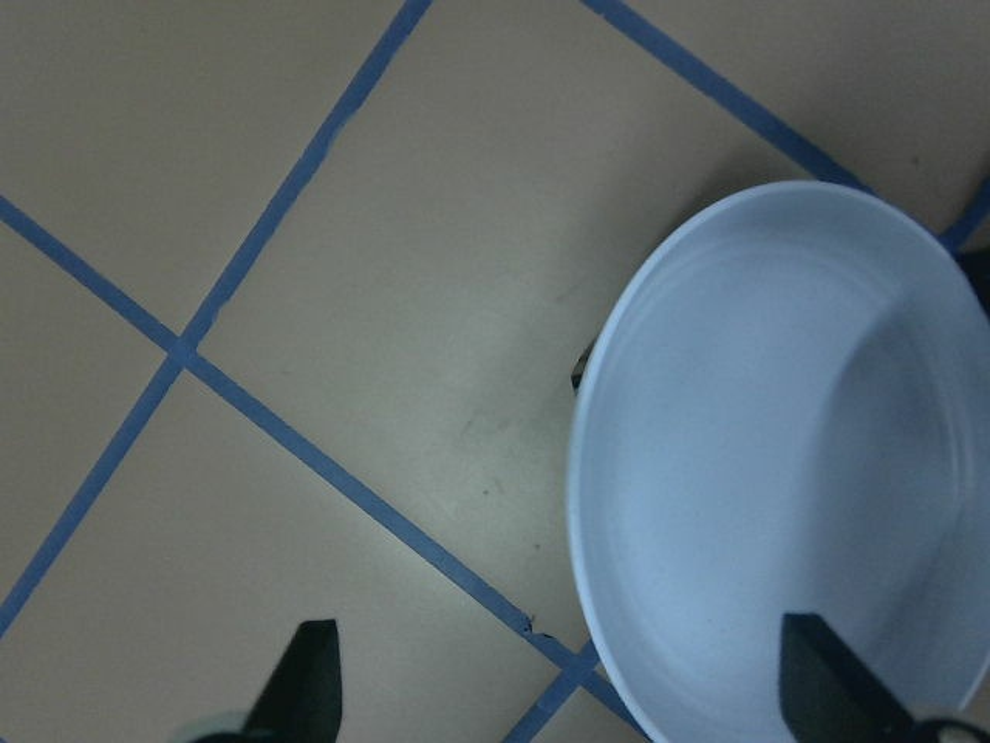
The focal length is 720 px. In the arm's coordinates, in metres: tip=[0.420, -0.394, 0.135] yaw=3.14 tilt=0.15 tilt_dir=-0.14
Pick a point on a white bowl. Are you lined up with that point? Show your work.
White bowl: at (781, 434)
Spot straight below the gripper: (583, 472)
Error right in the image ~ 0.080 m
Error up in the image ~ 0.018 m
Image right, in the arm's axes = (cos(yaw), sin(yaw)) = (cos(3.14), sin(3.14)) = (-1.000, 0.002)
Image up, in the arm's axes = (-sin(yaw), cos(yaw)) = (-0.002, -1.000)
Move = error right * image right + error up * image up = 0.080 * (-1.000, 0.002) + 0.018 * (-0.002, -1.000) = (-0.080, -0.018) m
New position = tip + move = (0.420, -0.394) + (-0.080, -0.018) = (0.340, -0.412) m
Distance to move = sqrt((-0.080)**2 + (-0.018)**2) = 0.082 m
Lined up (within 0.02 m)? 0.082 >= 0.02, so no
